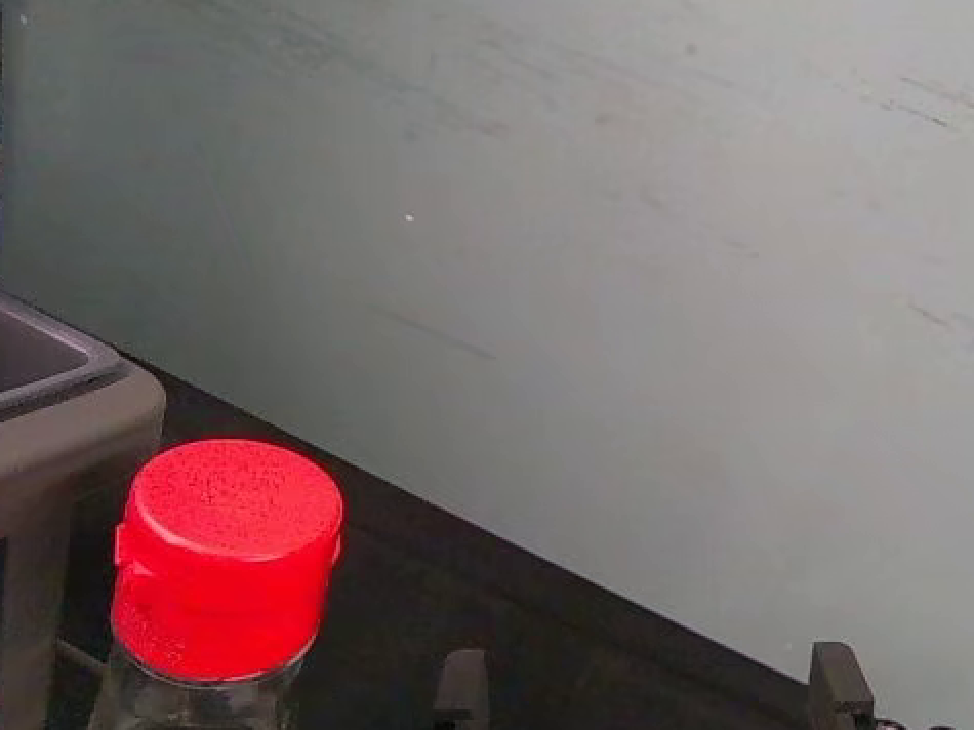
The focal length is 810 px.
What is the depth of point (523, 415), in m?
0.711
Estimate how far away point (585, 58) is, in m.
0.603
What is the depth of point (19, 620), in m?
0.133
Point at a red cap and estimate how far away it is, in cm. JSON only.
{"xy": [228, 536], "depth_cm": 10.3}
